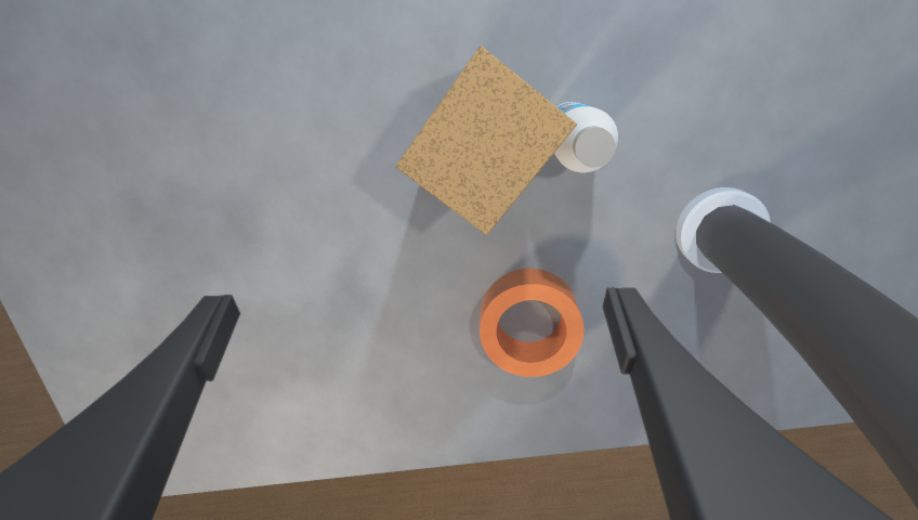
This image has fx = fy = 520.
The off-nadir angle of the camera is 20 deg.
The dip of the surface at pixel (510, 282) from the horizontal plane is 90 deg.
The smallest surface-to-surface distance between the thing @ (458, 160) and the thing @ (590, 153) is 7 millimetres.
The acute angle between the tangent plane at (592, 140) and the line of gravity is 90 deg.
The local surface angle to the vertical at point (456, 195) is 90 deg.
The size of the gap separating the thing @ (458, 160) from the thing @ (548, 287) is 112 millimetres.
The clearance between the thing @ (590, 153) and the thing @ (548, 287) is 130 millimetres.
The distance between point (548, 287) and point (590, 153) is 186 millimetres.
